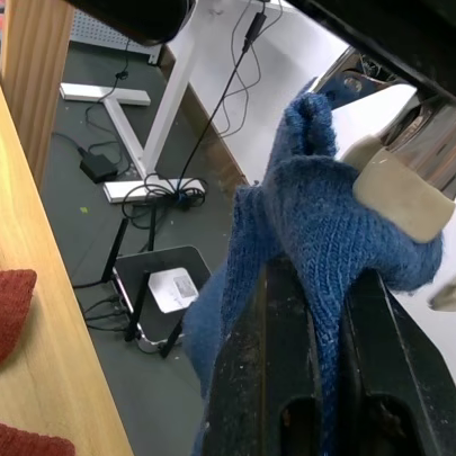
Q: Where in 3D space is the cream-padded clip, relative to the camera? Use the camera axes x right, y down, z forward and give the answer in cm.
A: (2.6, -0.5, 8.5)
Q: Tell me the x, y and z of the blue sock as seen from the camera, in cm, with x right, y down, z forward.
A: (0.5, 0.3, 8.0)
